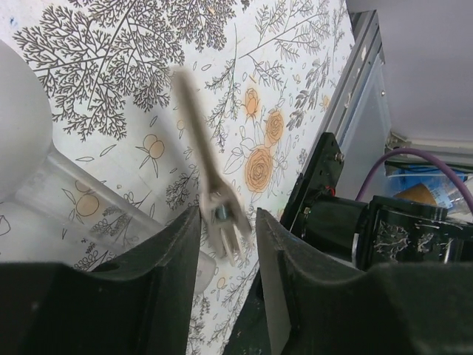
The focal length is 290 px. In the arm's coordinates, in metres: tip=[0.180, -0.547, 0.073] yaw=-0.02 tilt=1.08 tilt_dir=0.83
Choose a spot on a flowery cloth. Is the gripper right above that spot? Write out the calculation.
Flowery cloth: at (267, 59)
Where the gripper would land: (170, 202)
Offset right in the image ≈ 0.094 m
Offset up in the image ≈ 0.101 m
Image right, in the arm's axes = (cos(yaw), sin(yaw)) = (cos(-0.02), sin(-0.02)) = (1.000, -0.020)
Image up, in the arm's axes = (-sin(yaw), cos(yaw)) = (0.020, 1.000)
Move = offset right × image right + offset up × image up = 0.094 × (1.000, -0.020) + 0.101 × (0.020, 1.000) = (0.096, 0.099) m
Goal = tip + move = (0.180, -0.547) + (0.096, 0.099) = (0.276, -0.448) m
Distance to move = √(0.096² + 0.099²) = 0.138 m
Lined up (within 0.02 m)? 0.138 ≥ 0.02, so no
